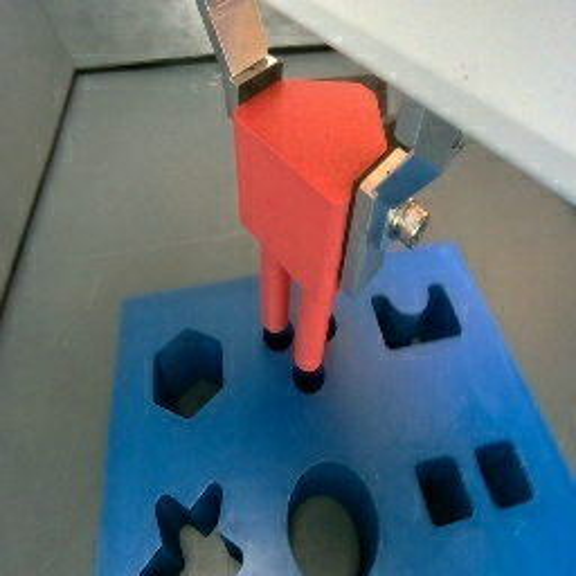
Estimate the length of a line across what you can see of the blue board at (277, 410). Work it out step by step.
Physical span ≈ 23.0 cm
Edges: (113, 410), (536, 410)
Span in pixels = 536 − 113 = 423 px
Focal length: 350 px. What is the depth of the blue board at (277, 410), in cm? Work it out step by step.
Depth = focal length × physical span ÷ span in pixels = 350 × 23.0 ÷ 423 = 19.0 cm
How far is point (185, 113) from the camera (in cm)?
41.4
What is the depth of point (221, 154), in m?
0.378
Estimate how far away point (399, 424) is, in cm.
18.7
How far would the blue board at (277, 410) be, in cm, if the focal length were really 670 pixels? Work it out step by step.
Depth = focal length × physical span ÷ span in pixels = 670 × 23.0 ÷ 423 = 36.4 cm
